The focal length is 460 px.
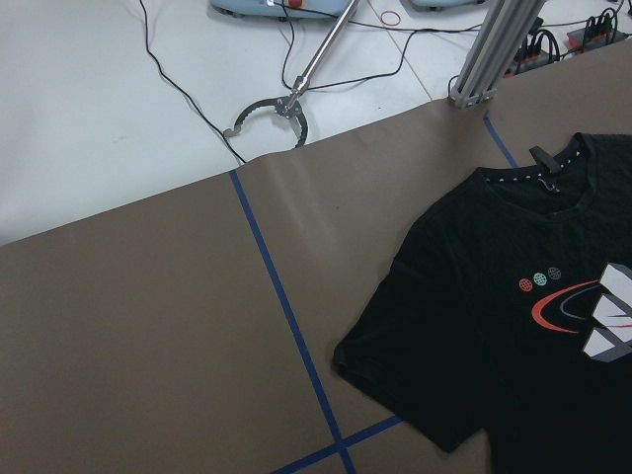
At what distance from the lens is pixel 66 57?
85.8 cm

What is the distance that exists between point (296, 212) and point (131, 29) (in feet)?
1.837

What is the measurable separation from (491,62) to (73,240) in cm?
62.1

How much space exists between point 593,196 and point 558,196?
5.3 cm

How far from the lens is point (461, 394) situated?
55.4cm

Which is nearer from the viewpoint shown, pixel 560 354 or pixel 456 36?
pixel 560 354

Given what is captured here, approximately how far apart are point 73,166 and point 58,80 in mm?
191

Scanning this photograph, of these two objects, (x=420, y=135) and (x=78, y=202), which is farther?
(x=78, y=202)

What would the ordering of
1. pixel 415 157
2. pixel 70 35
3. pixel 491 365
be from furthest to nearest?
pixel 70 35
pixel 415 157
pixel 491 365

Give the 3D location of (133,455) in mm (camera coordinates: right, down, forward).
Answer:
(-206, 243, 516)

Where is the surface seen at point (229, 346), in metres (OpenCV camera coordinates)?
(-0.107, 0.131, 0.568)

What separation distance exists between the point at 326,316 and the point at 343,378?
0.079 metres

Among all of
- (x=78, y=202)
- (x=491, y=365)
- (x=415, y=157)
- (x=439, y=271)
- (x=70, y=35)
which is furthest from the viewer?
(x=70, y=35)

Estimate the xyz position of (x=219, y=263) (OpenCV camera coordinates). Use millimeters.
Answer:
(-128, 31, 608)

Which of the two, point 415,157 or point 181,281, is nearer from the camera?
point 181,281

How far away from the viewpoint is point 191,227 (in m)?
0.625

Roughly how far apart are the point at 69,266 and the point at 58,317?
0.068 metres

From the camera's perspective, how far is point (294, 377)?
21.92 inches

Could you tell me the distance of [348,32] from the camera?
0.919 meters

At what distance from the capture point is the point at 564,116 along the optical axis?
0.726 m

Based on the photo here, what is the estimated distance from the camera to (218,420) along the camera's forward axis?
1.753 feet

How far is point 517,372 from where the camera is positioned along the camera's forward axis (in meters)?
0.566

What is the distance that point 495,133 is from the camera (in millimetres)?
707
